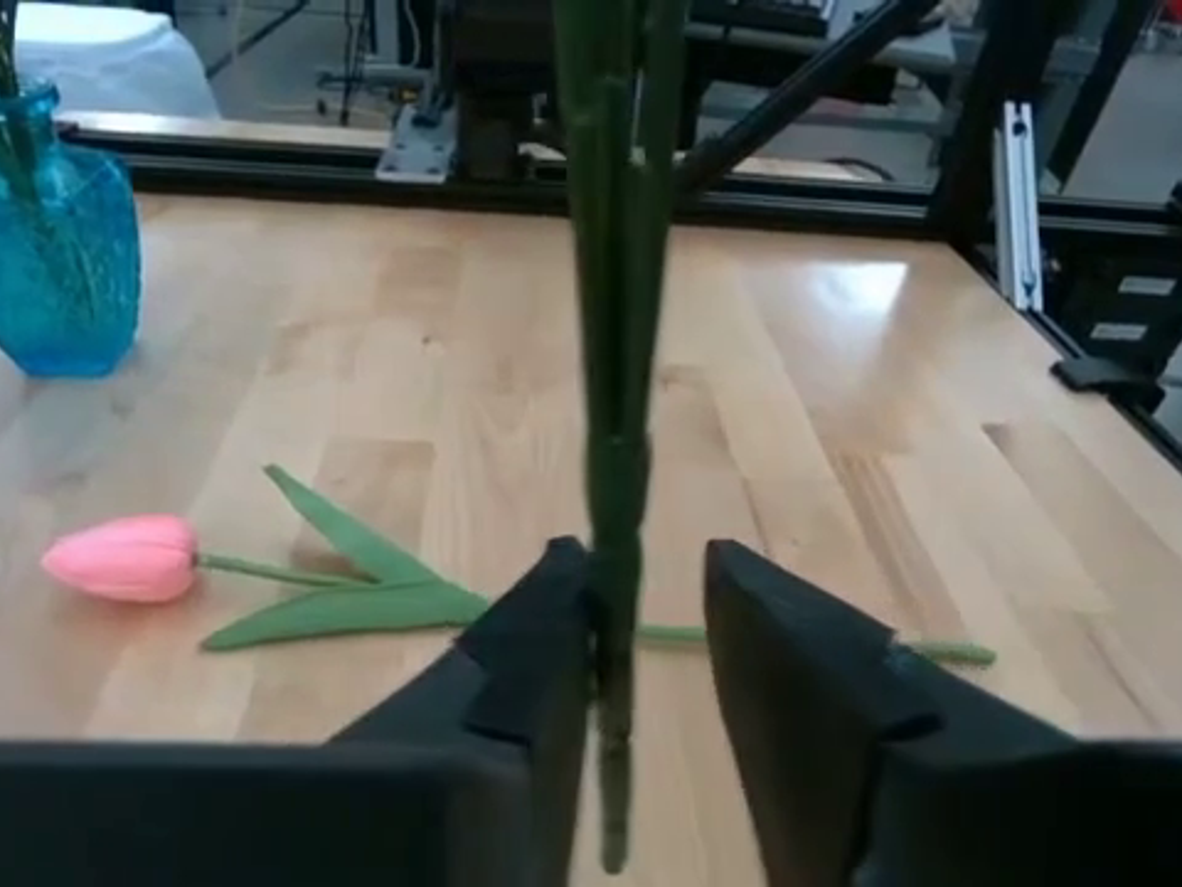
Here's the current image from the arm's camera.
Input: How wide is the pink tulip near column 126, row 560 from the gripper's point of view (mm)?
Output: Approximately 28 millimeters.
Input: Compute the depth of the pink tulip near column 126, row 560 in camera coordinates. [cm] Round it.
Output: Approximately 27 centimeters.
